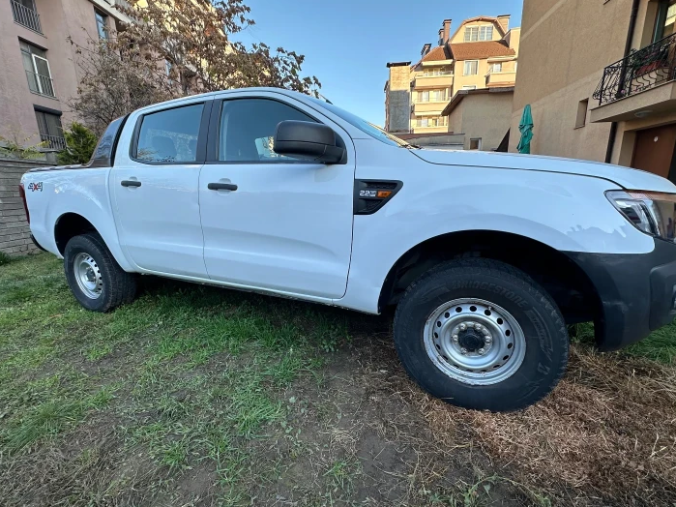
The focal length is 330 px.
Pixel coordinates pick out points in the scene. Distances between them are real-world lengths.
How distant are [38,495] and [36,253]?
6.70m

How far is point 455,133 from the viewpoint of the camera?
21.2 m

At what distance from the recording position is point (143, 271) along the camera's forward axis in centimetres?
280

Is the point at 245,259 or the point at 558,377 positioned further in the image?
the point at 245,259

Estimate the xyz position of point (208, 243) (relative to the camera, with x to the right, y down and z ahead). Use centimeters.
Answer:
(-95, -7, 240)

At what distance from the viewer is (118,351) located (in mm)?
2423

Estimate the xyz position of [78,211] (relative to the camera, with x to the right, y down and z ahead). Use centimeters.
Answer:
(-235, -38, 294)

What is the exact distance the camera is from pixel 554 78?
12485 millimetres

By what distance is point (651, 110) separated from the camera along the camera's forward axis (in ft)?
26.5

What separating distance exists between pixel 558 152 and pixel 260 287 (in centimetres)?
1385

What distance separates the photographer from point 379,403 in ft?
6.15

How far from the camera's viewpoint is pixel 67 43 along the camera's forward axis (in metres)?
14.5

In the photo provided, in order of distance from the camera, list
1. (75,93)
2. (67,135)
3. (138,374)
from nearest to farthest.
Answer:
(138,374)
(67,135)
(75,93)

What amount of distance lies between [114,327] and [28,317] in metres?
1.03

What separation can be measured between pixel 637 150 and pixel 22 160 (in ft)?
47.2

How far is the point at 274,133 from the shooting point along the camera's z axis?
232cm

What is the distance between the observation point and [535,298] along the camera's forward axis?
163 cm

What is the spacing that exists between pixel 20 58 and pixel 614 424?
20.2 meters

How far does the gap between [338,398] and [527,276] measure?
122 cm

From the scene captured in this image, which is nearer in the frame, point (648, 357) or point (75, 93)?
point (648, 357)

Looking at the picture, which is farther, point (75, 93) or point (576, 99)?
point (75, 93)

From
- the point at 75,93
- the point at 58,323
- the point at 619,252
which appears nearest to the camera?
the point at 619,252

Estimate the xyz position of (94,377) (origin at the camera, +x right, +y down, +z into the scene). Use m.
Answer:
(-1.60, 0.82, 2.11)
